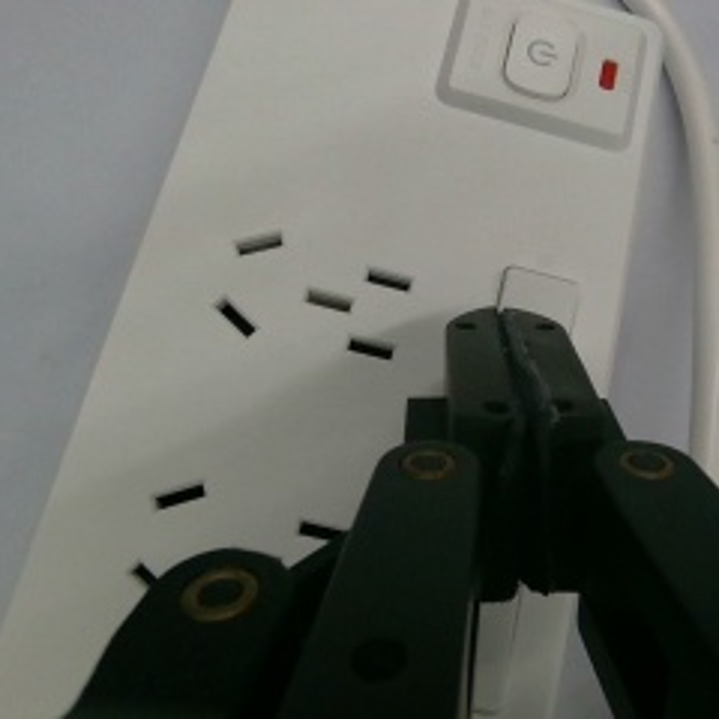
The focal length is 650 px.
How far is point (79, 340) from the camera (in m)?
0.130
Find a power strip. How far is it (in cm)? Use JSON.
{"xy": [316, 360], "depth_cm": 10.9}
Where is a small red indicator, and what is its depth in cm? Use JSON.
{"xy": [609, 70], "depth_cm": 12.7}
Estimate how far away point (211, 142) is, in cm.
11.6
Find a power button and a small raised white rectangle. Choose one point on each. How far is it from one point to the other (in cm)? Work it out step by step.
Power button: pixel (537, 58), depth ≈ 12.5 cm
Small raised white rectangle: pixel (537, 298), depth ≈ 11.7 cm
Offset across the image ≈ 4.7 cm
Depth offset = 12.5 − 11.7 = 0.8 cm
Straight-line distance = √(offset across the image² + depth offset²) = √(4.7² + 0.8²) = 4.8 cm
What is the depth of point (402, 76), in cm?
12.3
